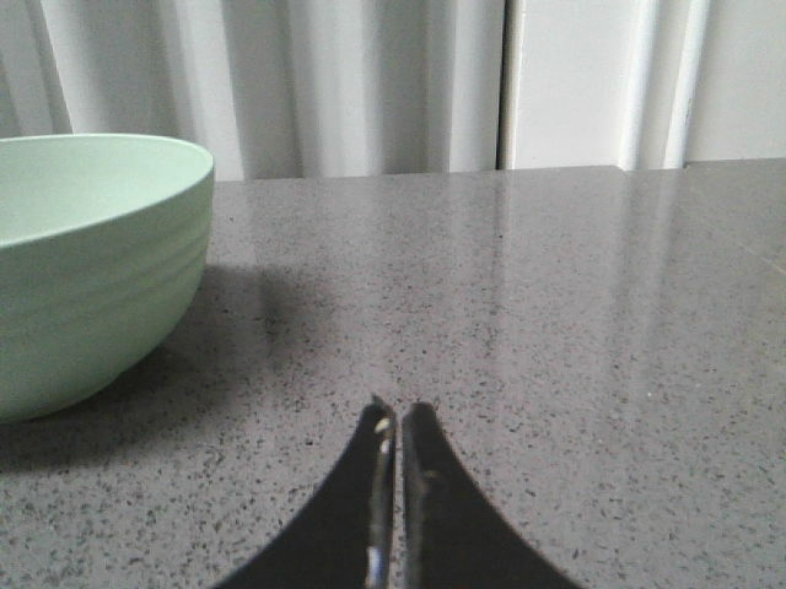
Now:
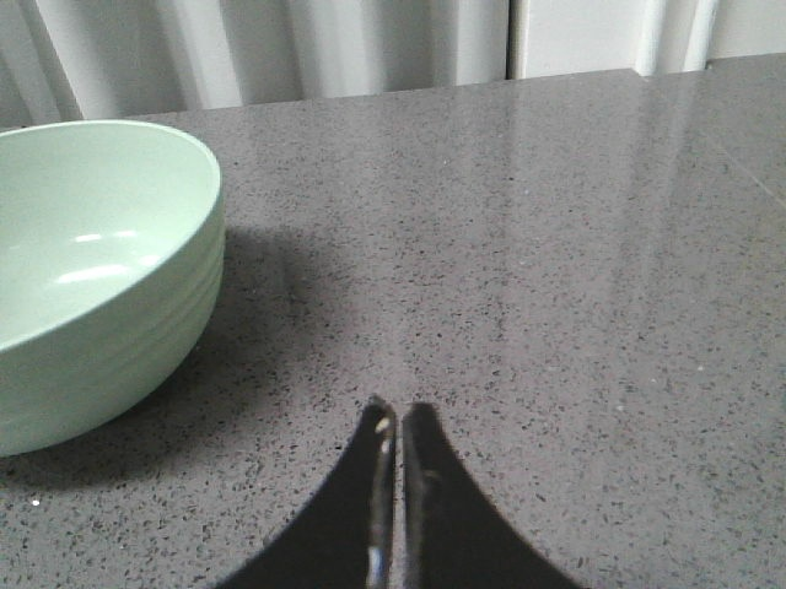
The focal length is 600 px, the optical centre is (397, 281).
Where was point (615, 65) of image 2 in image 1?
[599, 162]
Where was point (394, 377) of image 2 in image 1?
[375, 384]
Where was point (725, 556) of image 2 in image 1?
[740, 552]
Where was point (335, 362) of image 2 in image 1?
[313, 371]
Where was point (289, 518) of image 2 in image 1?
[249, 506]
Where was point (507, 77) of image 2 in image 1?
[497, 169]
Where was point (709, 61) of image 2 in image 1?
[686, 162]
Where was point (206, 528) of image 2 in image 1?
[152, 512]
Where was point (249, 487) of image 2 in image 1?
[206, 476]
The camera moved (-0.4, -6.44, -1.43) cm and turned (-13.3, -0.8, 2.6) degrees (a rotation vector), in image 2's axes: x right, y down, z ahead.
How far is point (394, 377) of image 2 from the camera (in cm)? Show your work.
Match in image 1: (375, 384)
Lens distortion: small
Without the rotation = (375, 384) rotated by (13.3, 0.8, -2.6) degrees = (385, 244)
Parallax in y = 244 − 377 = -133 px
Pixels from centre = 244 − 281 = -37 px
Depth = (focal length × move down − pixels from centre × move ahead) ÷ parallax = (600 × (-6.44) − (-37) × (-1.43)) ÷ (-133) = (-3864 − 52.91) ÷ (-133) = -3916.91 ÷ (-133) = 29.5 cm
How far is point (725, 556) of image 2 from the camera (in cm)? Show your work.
Match in image 1: (740, 552)
Lens distortion: small
Without the rotation = (740, 552) rotated by (13.3, 0.8, -2.6) degrees = (735, 385)
Parallax in y = 385 − 556 = -171 px
Pixels from centre = 385 − 281 = 104 px
Depth = (focal length × move down − pixels from centre × move ahead) ÷ parallax = (600 × (-6.44) − 104 × (-1.43)) ÷ (-171) = (-3864 − (-148.72)) ÷ (-171) = -3715.28 ÷ (-171) = 21.7 cm
